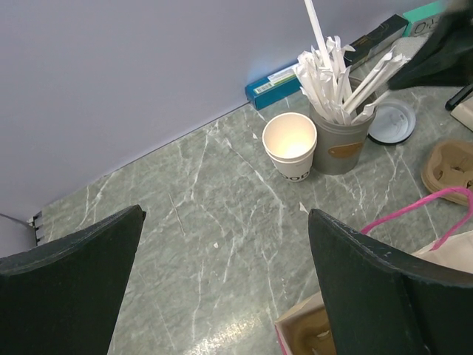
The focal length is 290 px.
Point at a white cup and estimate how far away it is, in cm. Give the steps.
Pixel: (290, 134)
Endpoints: (262, 140), (313, 151)
Span in pixels = √((313 - 262)² + (151 - 140)²) = 52 px
Physical span ≈ 8.6 cm
Depth = focal length · physical span / span in pixels = 290 · 8.6 / 52 = 48.0 cm
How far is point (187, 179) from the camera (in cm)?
62.2
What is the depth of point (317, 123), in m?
0.466
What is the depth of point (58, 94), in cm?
47.7
